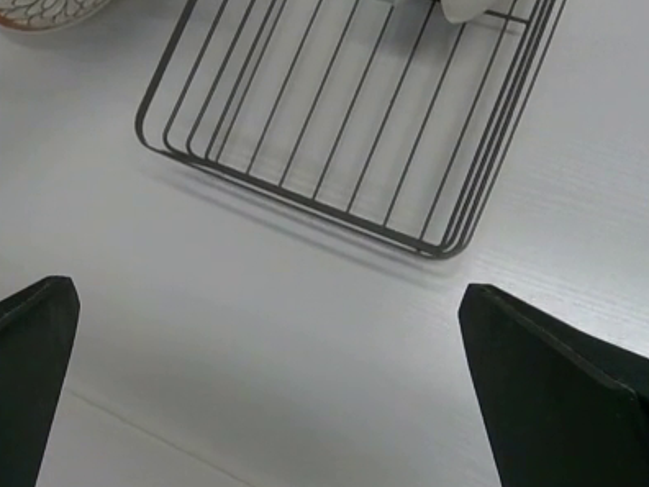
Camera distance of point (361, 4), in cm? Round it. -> 55cm
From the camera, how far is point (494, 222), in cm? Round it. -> 51cm
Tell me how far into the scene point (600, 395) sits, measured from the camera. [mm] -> 90mm
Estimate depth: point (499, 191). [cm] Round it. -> 51cm
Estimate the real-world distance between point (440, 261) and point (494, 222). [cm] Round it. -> 5cm
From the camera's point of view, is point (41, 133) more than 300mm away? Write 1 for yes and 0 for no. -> 1
